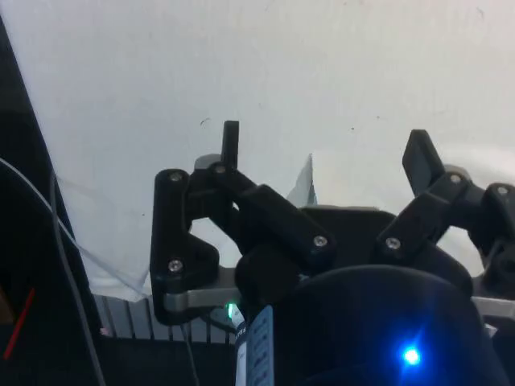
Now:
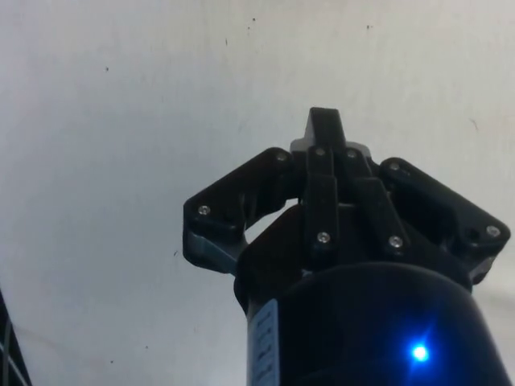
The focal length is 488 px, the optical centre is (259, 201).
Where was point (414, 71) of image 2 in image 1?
out of view
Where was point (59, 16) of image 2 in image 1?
out of view
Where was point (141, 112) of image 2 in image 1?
out of view
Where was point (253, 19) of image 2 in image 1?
out of view
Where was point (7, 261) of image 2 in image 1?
[54, 121]
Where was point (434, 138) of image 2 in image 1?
[446, 20]
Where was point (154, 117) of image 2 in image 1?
out of view
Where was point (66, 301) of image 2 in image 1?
[106, 159]
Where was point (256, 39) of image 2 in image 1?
out of view
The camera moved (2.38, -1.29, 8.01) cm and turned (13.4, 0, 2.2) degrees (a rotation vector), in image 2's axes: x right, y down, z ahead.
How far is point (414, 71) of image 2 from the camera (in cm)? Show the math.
Match in image 1: out of view, so can't triangulate
Estimated depth ~ 46.8 cm
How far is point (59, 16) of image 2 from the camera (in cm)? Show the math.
Match in image 1: out of view, so can't triangulate
Estimated depth ~ 44.6 cm
